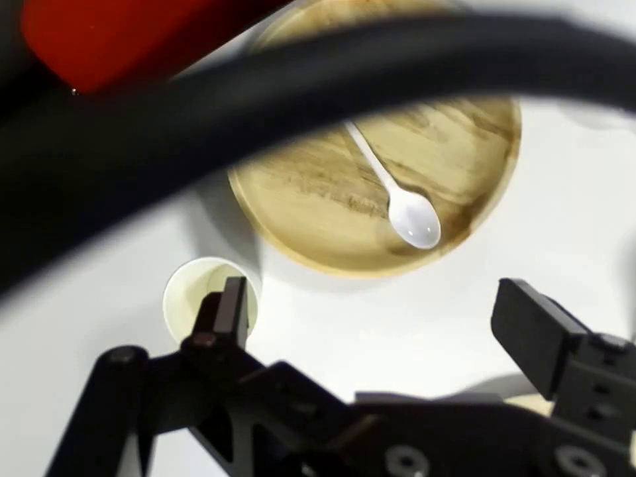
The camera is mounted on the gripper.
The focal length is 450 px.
Where along the depth axis is the white spoon at (407,212), counting from the camera? Answer in millimetres. No need to be exact. Don't use digits.
Four hundred fourteen millimetres.
Estimate, in the real 3D scene, the distance from the white spoon at (407,212) to point (114,344). Answer in millimetres. No need to be exact. Don't use digits.
Three hundred fourteen millimetres.
Hey, which is nearer the camera, point (165,248) or point (275,421)?
Point (275,421).
